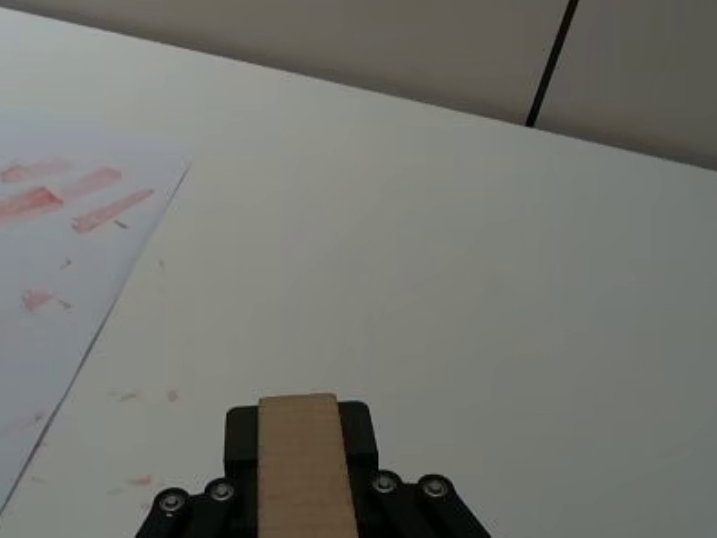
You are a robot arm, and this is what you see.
<question>How far away does pixel (x=225, y=93) sit from the point where this was shot? A rough figure will do.</question>
<answer>39 centimetres.</answer>
<question>Depth of pixel (x=250, y=466) from the viewer? A rough figure will do.</question>
<answer>15 centimetres.</answer>
<question>Of pixel (x=444, y=307) and pixel (x=705, y=154), which lies nearer to the camera?</question>
<answer>Pixel (x=444, y=307).</answer>
<question>Work out how far pixel (x=603, y=513) is from the camera's viewpoint. A rough figure will do.</question>
<answer>25 centimetres.</answer>
<question>How far from the camera would you say pixel (x=480, y=283) is? A rough figure will do.</question>
<answer>32 centimetres.</answer>
<question>Length of the straight line joining pixel (x=705, y=154) and pixel (x=603, y=513)? A rough figure will do.</question>
<answer>24 centimetres.</answer>
<question>What depth would a depth sensor at the camera report for pixel (x=245, y=138)? A rough figure will do.</question>
<answer>36 centimetres.</answer>
